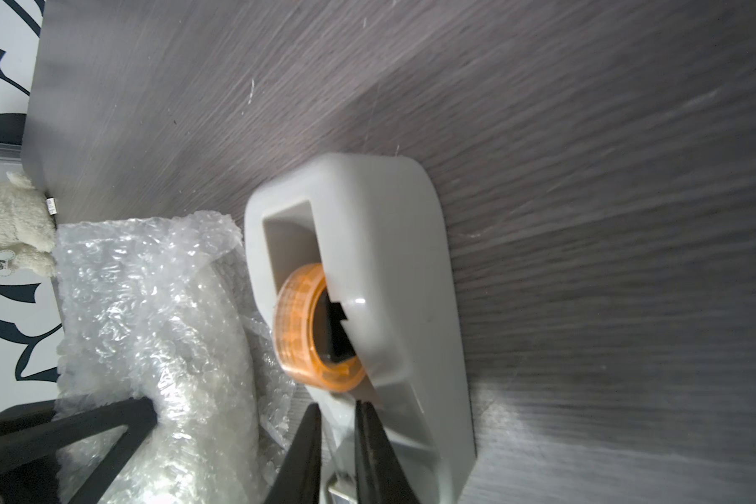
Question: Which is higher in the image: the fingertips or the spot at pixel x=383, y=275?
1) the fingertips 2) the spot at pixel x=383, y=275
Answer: 2

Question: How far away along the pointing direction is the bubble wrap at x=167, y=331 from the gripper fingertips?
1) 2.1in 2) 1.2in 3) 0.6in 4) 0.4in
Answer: 1

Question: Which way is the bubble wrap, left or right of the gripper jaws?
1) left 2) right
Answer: 1

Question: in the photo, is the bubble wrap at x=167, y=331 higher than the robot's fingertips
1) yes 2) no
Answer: 1

